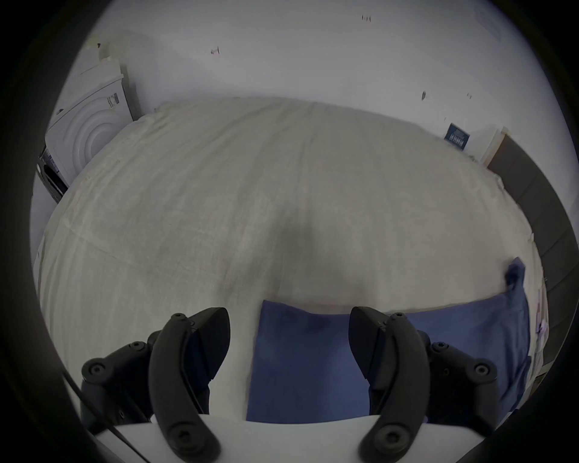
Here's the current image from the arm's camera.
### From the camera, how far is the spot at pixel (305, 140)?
30.0 centimeters.

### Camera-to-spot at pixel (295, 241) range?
17.1 centimeters.

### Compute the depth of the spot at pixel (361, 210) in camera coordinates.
20.1 centimeters.

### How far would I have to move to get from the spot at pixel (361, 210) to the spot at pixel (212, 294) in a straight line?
19.1 centimeters.

